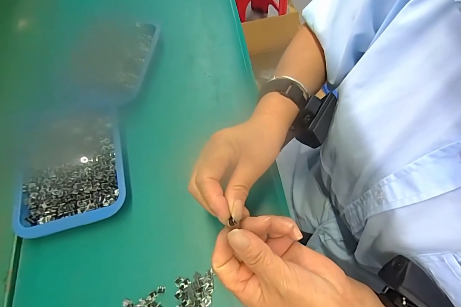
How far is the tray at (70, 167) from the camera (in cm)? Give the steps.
Endpoints: (70, 113), (70, 229)
Real span ≈ 13.8 cm
Span in the image = 229 − 113 = 116 px
Focal length ≈ 250 px
Distance = focal length × real span ÷ span in the image = 250 × 13.8 ÷ 116 = 29.7 cm
